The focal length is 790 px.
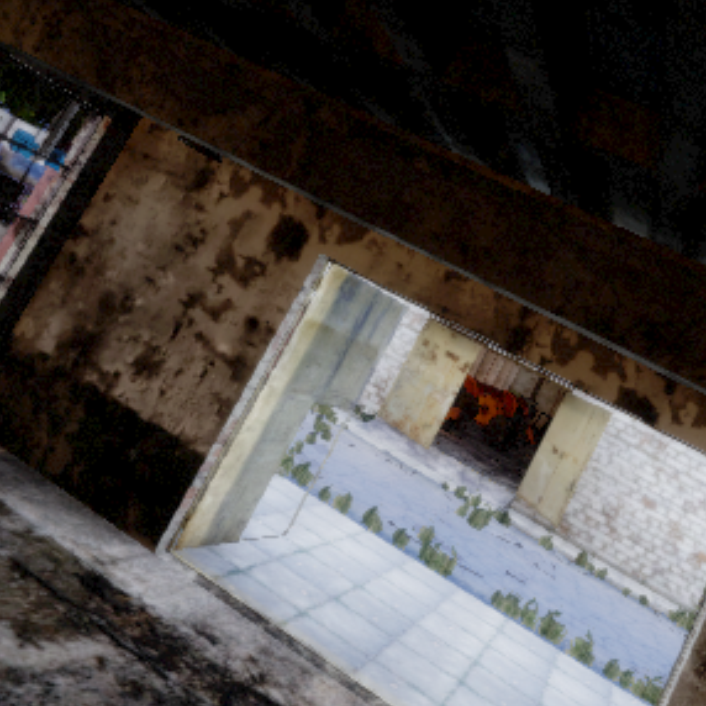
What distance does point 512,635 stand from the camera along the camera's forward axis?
1370cm

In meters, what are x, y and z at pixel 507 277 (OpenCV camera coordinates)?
(0.64, -0.31, 3.20)

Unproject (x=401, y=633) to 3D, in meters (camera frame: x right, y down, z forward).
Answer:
(0.75, 3.75, 11.46)

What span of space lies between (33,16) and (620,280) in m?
3.24

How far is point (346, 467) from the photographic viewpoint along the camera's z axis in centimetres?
2003

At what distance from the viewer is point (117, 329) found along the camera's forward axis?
34.3ft

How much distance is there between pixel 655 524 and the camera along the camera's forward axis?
2527cm

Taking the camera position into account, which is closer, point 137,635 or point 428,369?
point 137,635

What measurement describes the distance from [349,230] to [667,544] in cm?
2003

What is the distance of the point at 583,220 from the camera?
2.94m

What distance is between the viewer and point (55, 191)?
10.5 meters

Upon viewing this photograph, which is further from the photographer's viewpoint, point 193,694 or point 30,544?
point 30,544

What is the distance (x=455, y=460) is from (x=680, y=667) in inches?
778

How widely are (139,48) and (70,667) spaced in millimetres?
5229

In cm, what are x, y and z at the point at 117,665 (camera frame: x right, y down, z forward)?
(-188, 254, 747)

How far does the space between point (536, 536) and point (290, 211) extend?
16.2 m

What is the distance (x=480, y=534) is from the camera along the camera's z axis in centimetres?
2002

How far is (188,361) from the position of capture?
10066mm

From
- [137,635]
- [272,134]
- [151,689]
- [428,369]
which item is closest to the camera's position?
[272,134]

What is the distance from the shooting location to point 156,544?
32.5ft

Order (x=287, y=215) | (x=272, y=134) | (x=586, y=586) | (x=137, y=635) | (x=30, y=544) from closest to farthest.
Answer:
(x=272, y=134) < (x=137, y=635) < (x=30, y=544) < (x=287, y=215) < (x=586, y=586)

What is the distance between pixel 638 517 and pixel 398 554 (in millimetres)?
13467

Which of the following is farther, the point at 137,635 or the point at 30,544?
the point at 30,544
